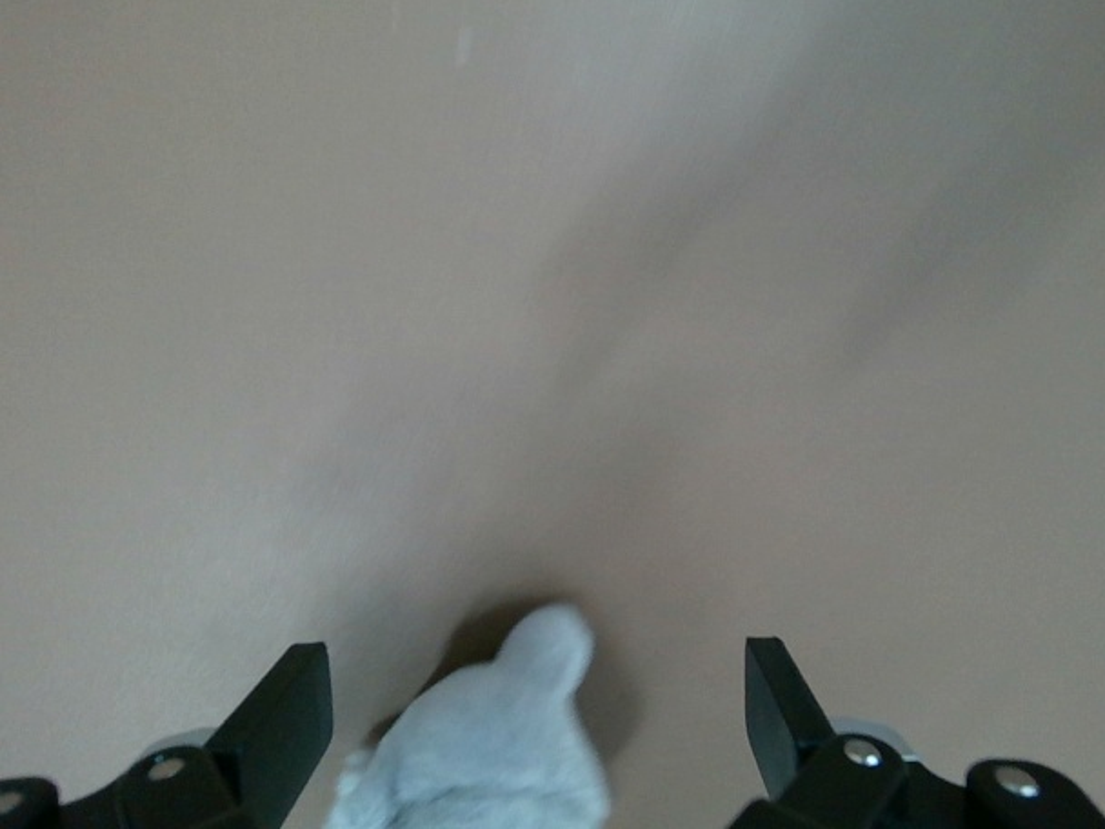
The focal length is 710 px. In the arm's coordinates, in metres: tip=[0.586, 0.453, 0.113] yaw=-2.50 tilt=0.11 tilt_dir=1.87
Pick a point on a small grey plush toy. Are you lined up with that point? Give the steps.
Small grey plush toy: at (491, 751)
Spot straight below the gripper: (565, 489)
Gap right in the picture ~ -0.025 m
Gap up in the picture ~ -0.080 m
Picture right, in the arm's axes = (cos(yaw), sin(yaw)) = (cos(-2.50), sin(-2.50)) = (-0.801, -0.598)
Picture up, in the arm's axes = (-sin(yaw), cos(yaw)) = (0.598, -0.801)
Move = gap right * picture right + gap up * picture up = -0.025 * (-0.801, -0.598) + (-0.080) * (0.598, -0.801) = (-0.028, 0.079) m
Target = tip + move = (0.586, 0.453) + (-0.028, 0.079) = (0.558, 0.532) m
Distance to move = sqrt((-0.028)**2 + 0.079**2) = 0.084 m
Lined up (within 0.02 m)? 0.084 >= 0.02, so no
